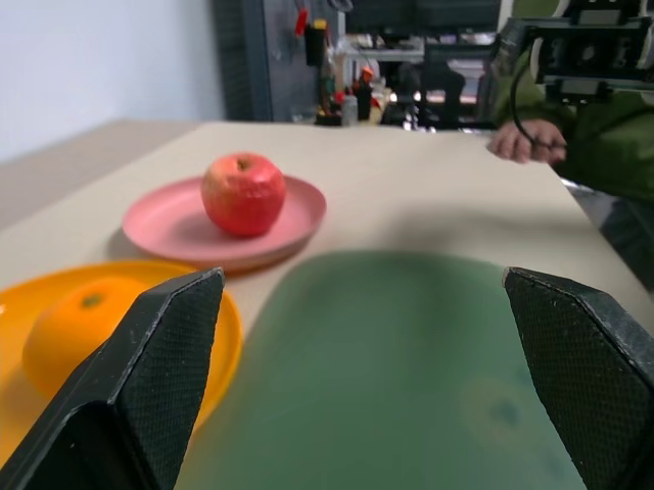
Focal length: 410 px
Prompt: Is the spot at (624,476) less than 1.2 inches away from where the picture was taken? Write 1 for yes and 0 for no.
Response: 0

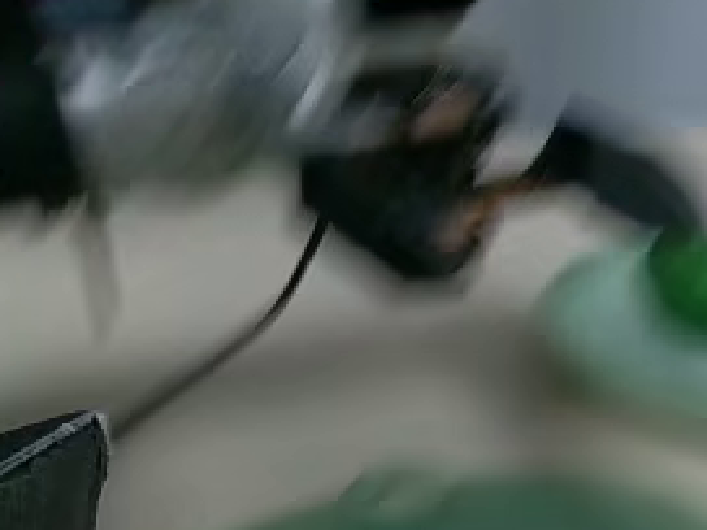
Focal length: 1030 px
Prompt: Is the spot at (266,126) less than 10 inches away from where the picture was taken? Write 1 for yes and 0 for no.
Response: 0

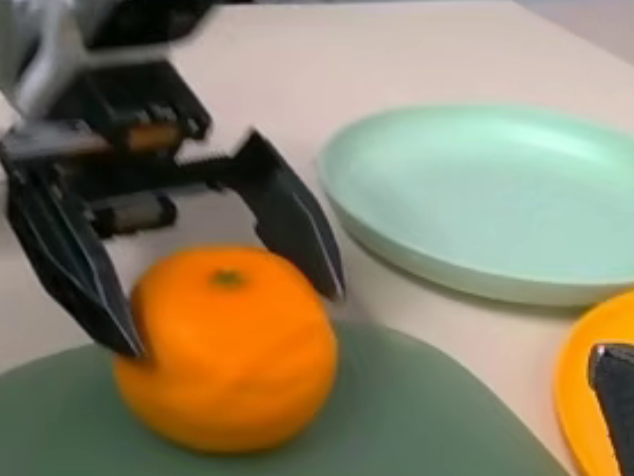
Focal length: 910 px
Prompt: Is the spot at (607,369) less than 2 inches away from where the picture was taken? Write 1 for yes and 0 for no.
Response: 0

